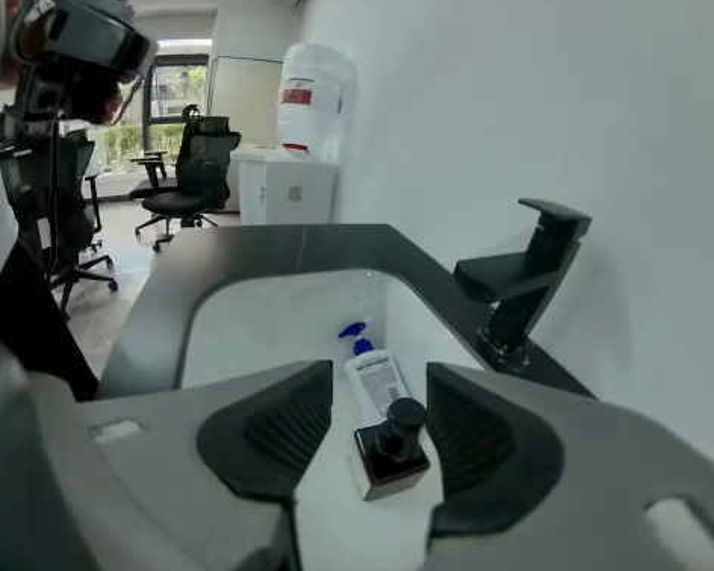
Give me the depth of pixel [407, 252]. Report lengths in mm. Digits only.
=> 463
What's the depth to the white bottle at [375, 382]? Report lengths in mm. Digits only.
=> 332
